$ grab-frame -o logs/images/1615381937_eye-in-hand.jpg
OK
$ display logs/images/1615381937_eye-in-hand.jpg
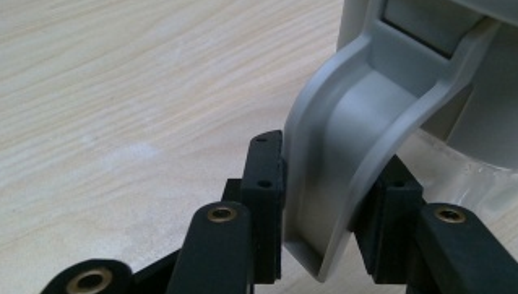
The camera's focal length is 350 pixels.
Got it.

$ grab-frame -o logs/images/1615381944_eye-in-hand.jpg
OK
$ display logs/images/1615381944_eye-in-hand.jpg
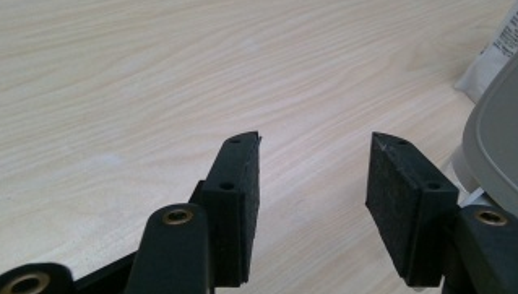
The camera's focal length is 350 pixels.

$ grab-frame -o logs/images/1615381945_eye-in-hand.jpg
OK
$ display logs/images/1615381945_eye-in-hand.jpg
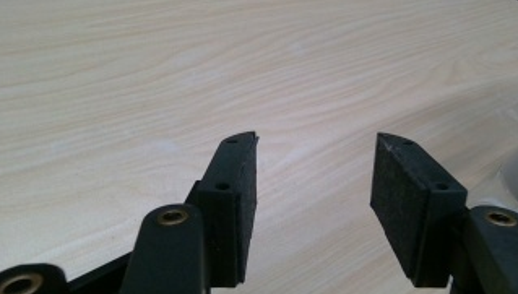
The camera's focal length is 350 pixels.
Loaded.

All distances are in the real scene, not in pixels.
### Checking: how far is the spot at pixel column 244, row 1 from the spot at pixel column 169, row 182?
239 millimetres

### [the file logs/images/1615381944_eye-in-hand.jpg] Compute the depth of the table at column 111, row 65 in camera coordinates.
305 millimetres

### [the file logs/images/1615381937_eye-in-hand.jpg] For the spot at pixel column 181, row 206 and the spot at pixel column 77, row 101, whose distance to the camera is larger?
the spot at pixel column 77, row 101

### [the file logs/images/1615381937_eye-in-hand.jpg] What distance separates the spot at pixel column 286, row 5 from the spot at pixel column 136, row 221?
166 millimetres

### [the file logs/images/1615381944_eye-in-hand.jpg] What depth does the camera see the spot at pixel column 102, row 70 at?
300 millimetres

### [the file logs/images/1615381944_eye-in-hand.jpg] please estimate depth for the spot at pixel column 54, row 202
227 millimetres

